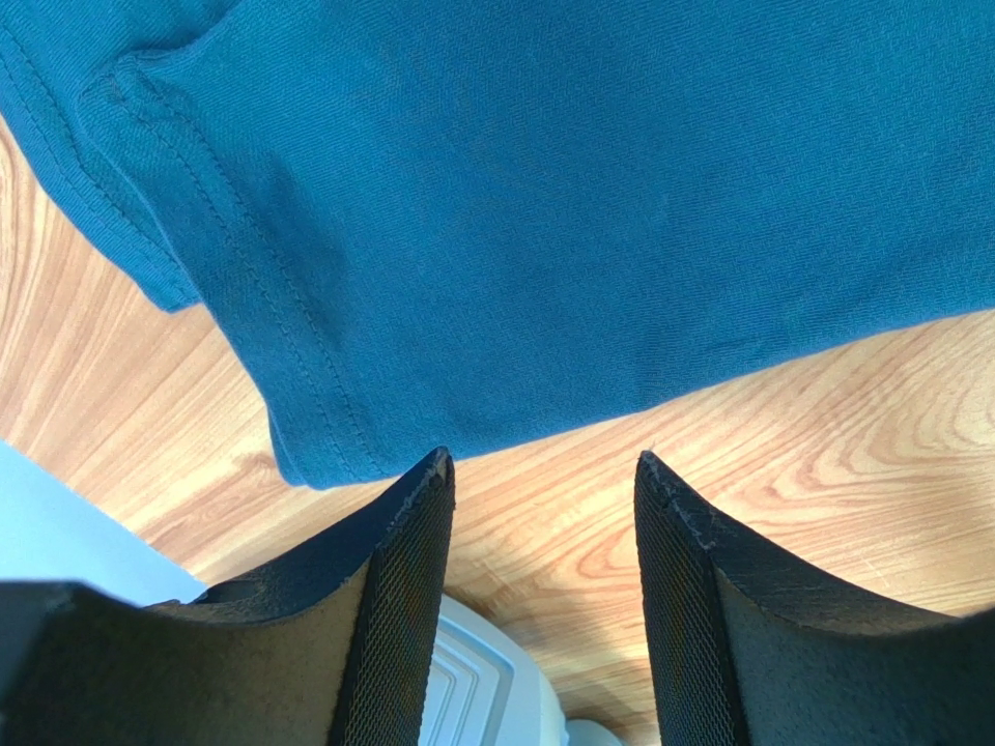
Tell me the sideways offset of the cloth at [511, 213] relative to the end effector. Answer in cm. left 0.7 cm
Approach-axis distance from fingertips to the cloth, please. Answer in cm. 3.8 cm
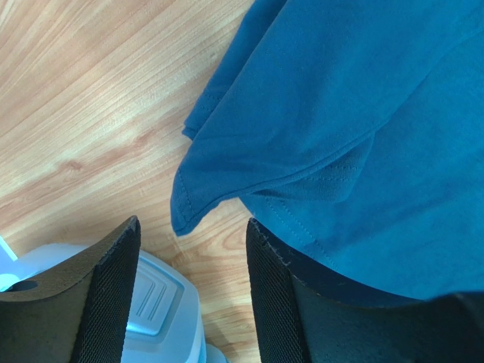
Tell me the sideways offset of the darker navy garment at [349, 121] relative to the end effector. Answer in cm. right 6.8 cm
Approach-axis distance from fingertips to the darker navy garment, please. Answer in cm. 3.1 cm
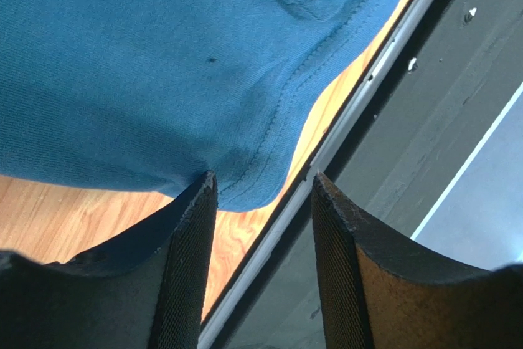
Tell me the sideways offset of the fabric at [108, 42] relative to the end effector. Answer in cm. left 4.5 cm
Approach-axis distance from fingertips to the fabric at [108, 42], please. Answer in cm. 1.3 cm
